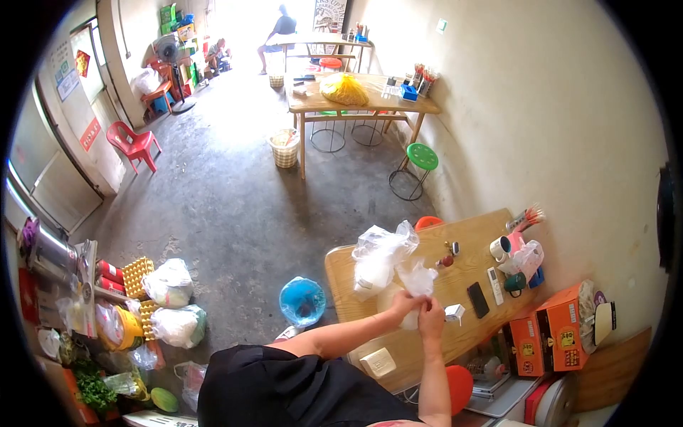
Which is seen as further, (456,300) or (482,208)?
(482,208)

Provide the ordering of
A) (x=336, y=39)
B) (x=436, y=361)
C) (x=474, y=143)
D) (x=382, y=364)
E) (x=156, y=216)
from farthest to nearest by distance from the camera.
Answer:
(x=336, y=39)
(x=156, y=216)
(x=474, y=143)
(x=382, y=364)
(x=436, y=361)

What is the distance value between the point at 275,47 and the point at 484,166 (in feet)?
8.95

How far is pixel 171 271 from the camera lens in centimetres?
115.8

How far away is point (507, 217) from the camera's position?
1.02 meters

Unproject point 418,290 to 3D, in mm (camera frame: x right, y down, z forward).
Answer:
(216, 201, 549)

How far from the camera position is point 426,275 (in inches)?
21.91

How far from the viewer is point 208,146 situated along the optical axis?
1813 mm

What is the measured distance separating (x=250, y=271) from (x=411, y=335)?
3.724 feet

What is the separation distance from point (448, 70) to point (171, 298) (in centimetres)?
254.9

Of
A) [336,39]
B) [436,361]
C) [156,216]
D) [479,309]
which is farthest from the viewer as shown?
[336,39]

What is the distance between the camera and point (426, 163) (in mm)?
1578

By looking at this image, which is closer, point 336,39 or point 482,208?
point 482,208

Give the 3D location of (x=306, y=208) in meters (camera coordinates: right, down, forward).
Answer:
(-0.256, -0.068, 1.697)

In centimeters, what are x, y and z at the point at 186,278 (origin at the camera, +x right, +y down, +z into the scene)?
(-102.6, 41.4, 116.8)

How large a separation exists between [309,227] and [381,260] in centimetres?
105.0

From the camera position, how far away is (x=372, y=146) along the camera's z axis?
6.948ft

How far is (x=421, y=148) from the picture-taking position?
5.258 ft

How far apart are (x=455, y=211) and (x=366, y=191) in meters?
0.78

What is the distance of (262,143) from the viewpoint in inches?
74.94

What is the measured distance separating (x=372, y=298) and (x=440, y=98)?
5.253 ft

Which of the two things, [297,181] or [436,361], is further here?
[297,181]

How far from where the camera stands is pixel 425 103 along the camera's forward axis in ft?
4.92
